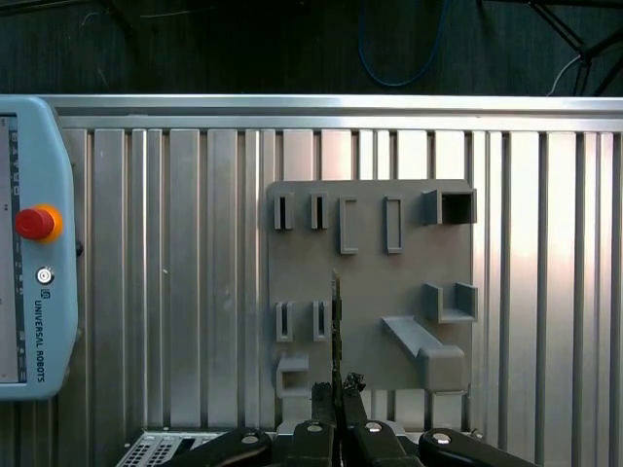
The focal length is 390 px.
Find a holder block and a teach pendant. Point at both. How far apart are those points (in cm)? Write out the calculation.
Holder block: at (389, 293), depth ≈ 39.6 cm
Teach pendant: at (29, 244), depth ≈ 36.2 cm
Difference across the image ≈ 35.2 cm
Depth difference = 39.6 − 36.2 = 3.4 cm
Straight-line distance = √(difference across the image² + depth difference²) = √(35.2² + 3.4²) = 35.4 cm
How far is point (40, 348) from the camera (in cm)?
36.5
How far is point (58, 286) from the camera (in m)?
0.36
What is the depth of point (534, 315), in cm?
40.2
